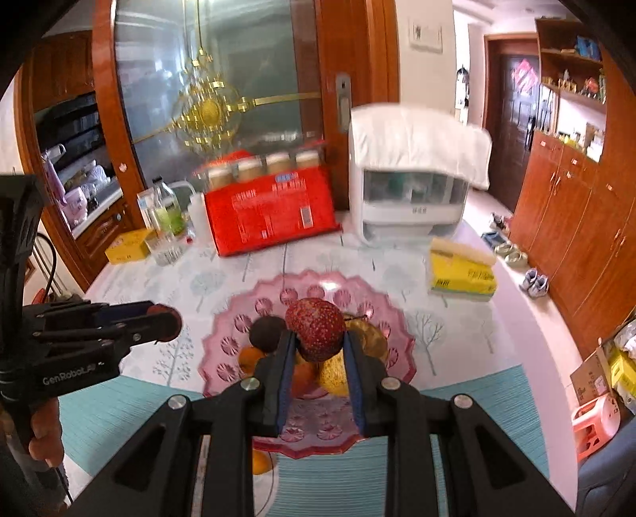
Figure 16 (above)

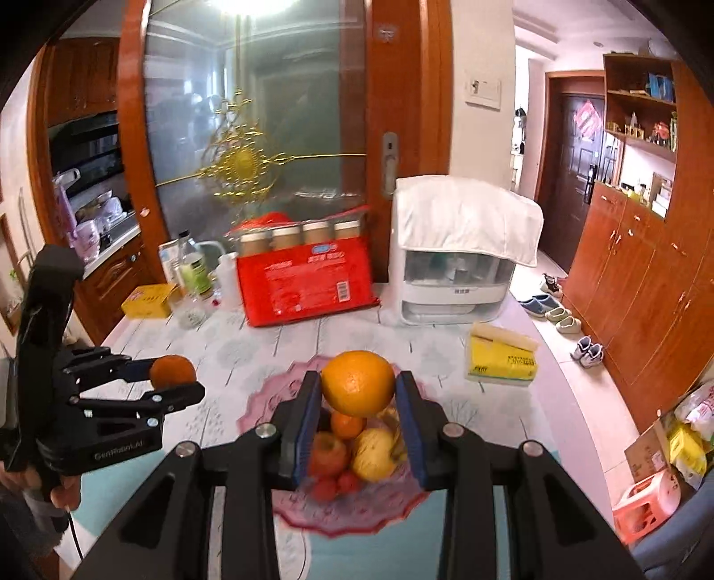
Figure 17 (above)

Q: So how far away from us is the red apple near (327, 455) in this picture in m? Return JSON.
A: {"estimate_m": 0.305}
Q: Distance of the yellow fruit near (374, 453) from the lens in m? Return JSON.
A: {"estimate_m": 0.298}
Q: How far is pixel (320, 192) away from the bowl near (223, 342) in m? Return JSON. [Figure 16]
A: {"estimate_m": 0.379}
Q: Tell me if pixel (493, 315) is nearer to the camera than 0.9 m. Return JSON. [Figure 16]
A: {"estimate": true}
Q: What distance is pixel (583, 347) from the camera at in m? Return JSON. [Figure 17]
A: {"estimate_m": 1.348}
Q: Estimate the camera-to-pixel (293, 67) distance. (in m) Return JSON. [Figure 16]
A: {"estimate_m": 0.448}
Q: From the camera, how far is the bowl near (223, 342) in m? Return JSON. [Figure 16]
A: {"estimate_m": 0.317}
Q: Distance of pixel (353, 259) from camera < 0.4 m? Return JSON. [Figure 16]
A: {"estimate": false}
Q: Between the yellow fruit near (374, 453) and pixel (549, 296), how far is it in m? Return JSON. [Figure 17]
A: {"estimate_m": 2.202}
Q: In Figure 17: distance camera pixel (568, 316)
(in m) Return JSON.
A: {"estimate_m": 1.616}
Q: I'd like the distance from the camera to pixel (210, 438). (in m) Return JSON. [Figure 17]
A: {"estimate_m": 0.364}
